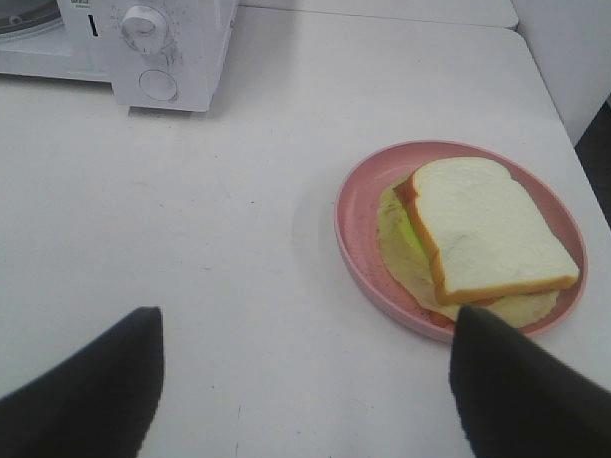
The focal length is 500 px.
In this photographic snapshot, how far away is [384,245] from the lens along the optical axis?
41.9cm

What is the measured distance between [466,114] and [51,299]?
45.3cm

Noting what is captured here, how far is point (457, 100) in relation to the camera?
1.891 feet

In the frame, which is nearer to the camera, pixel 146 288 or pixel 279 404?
pixel 279 404

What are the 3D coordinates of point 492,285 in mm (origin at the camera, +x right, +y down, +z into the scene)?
(135, 41, 363)

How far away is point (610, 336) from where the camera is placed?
1.318 feet

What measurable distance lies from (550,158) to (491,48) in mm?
204

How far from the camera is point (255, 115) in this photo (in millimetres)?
537

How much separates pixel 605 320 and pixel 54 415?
0.440m

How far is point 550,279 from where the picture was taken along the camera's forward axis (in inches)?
14.67

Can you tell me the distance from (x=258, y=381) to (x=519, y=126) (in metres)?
0.402

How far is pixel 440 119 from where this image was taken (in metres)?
0.554

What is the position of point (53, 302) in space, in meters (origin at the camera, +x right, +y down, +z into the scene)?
(-0.193, 0.056, 0.390)

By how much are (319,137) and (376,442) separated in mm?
301

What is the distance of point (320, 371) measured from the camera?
0.368 meters

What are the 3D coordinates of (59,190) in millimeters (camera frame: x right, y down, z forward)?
(-223, -35, 457)

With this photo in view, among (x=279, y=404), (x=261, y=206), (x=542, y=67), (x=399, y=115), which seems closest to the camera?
(x=279, y=404)

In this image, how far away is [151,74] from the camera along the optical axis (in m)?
0.475

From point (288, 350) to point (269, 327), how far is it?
0.024 meters

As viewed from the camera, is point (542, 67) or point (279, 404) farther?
point (542, 67)

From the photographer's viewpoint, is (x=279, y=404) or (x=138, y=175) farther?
(x=138, y=175)

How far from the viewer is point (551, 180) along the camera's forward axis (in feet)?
1.663

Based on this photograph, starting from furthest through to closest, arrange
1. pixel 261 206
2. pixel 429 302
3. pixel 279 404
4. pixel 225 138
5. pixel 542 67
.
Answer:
pixel 542 67, pixel 225 138, pixel 261 206, pixel 429 302, pixel 279 404
